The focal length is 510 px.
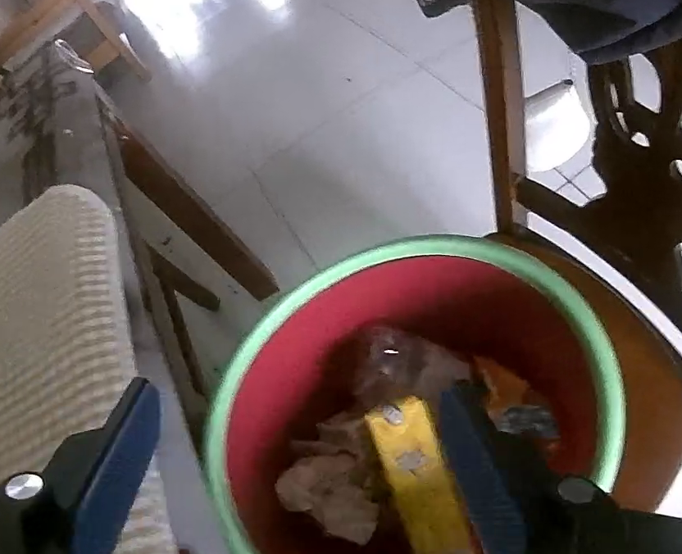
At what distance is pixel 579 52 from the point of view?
33.0 centimetres

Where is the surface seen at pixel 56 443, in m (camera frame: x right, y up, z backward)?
(-0.164, -0.100, -0.249)

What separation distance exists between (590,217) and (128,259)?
42.4cm

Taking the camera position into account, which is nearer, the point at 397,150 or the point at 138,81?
the point at 397,150

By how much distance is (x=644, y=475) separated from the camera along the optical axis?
0.41 meters

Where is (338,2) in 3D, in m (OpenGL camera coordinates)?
(0.009, 1.072, -1.760)

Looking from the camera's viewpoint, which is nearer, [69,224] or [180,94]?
[69,224]

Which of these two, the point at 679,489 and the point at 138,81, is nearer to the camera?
the point at 679,489

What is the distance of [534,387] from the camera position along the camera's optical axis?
359 millimetres

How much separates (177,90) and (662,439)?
1945mm

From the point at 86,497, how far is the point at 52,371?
0.814 ft

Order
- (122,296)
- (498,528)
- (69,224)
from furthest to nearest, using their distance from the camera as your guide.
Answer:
(69,224) → (122,296) → (498,528)

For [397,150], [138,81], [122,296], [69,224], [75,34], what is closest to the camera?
[122,296]

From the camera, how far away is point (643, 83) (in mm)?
340

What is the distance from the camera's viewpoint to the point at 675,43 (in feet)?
0.85

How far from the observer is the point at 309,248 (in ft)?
4.01

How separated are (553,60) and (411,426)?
132.1 cm

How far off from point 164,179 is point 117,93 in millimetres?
1580

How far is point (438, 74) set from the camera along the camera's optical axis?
1374mm

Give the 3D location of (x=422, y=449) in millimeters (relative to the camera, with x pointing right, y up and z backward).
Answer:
(53, -109, -302)

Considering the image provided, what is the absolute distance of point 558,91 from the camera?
0.50 meters

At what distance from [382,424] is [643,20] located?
308 millimetres

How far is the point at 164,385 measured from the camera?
27.8 centimetres
